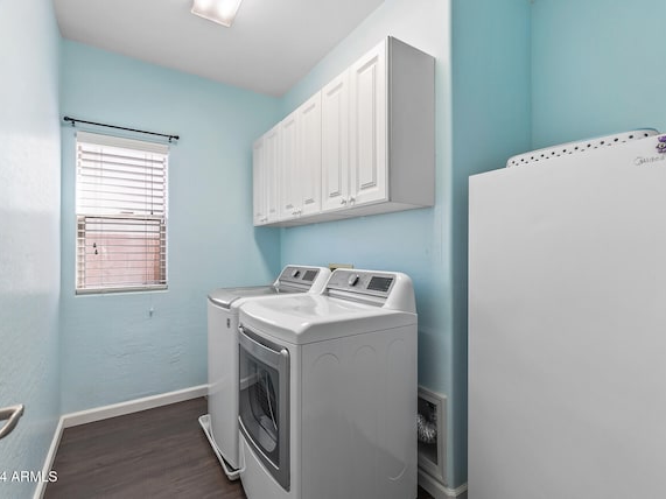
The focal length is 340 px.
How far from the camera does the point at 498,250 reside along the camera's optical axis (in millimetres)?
1420

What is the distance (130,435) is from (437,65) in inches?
120

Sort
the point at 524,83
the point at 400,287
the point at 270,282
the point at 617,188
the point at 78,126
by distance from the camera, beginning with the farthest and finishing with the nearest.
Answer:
1. the point at 270,282
2. the point at 78,126
3. the point at 524,83
4. the point at 400,287
5. the point at 617,188

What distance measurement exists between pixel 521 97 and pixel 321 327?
178 centimetres

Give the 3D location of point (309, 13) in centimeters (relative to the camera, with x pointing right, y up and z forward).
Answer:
(-15, 154, 222)

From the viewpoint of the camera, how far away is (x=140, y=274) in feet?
9.35

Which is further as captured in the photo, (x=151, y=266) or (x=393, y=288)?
(x=151, y=266)

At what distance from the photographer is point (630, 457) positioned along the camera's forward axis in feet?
3.34

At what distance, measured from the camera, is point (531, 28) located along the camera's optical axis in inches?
78.5

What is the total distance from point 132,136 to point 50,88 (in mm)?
681

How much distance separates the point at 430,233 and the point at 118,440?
2460mm

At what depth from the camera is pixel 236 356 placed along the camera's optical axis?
1.86 meters

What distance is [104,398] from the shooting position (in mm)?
2653

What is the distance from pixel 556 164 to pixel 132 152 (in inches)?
117

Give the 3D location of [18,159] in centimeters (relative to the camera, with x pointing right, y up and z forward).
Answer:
(-125, 36, 141)

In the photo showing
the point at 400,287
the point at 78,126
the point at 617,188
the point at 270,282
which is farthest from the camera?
the point at 270,282

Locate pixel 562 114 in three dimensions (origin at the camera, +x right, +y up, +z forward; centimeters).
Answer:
(127, 74, 182)

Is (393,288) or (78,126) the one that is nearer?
(393,288)

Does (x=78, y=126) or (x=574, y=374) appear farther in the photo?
(x=78, y=126)

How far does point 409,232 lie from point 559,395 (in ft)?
3.44

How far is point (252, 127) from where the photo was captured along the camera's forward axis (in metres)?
3.28

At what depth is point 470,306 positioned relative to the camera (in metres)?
1.54

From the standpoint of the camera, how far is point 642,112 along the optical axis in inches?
58.7
